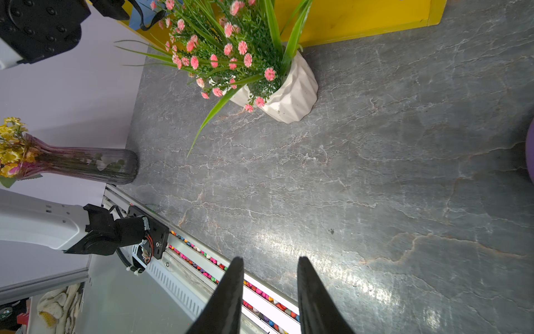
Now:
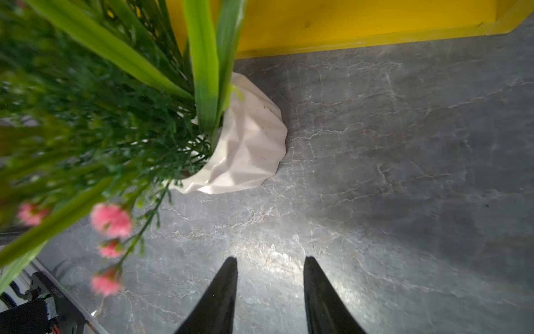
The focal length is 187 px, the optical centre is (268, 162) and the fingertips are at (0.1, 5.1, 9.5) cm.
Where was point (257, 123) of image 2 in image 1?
[305, 72]
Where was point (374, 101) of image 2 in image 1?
[369, 65]
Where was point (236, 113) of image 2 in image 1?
[297, 62]
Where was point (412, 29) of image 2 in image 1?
[388, 25]
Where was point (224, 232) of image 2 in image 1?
[275, 152]
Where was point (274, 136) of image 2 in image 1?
[312, 85]
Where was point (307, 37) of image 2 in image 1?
[331, 34]
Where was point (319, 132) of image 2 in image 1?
[337, 86]
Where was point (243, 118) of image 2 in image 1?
[299, 66]
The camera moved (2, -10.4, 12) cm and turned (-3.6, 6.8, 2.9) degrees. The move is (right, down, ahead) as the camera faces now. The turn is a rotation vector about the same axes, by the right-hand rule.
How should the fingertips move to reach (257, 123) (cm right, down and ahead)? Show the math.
Same point in image 1: (305, 72)
Lens distortion: small, but non-square pixels can throw off triangulation
Depth ≈ 12.0 cm
Right of the camera ≈ -0.7 cm
Down from the camera ≈ -2.3 cm
Offset = (right, down, depth) − fingertips = (-0.7, -2.3, 12.0) − (0.1, 5.1, 9.5) = (-0.8, -7.4, 2.5) cm
Between the fingers? no
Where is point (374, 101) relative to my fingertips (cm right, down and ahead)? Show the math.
Same point in image 1: (369, 65)
Lens distortion: small, but non-square pixels can throw off triangulation
Depth ≈ 14.4 cm
Right of the camera ≈ 8.2 cm
Down from the camera ≈ -4.4 cm
Offset = (right, down, depth) − fingertips = (8.2, -4.4, 14.4) − (0.1, 5.1, 9.5) = (8.1, -9.5, 4.9) cm
Between the fingers? no
